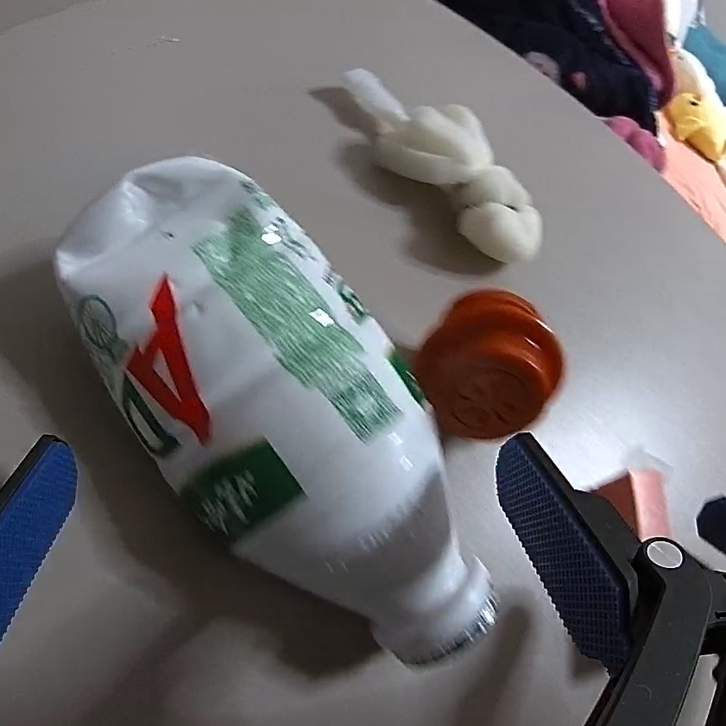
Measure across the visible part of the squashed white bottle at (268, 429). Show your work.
Real span: about 5.9 cm
Endpoints: (178, 495), (389, 342)
Span in pixels = sqrt((389 - 178)^2 + (495 - 342)^2) = 261 px
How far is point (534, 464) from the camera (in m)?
0.096
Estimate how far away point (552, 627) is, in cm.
13.0
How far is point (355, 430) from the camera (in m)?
0.105
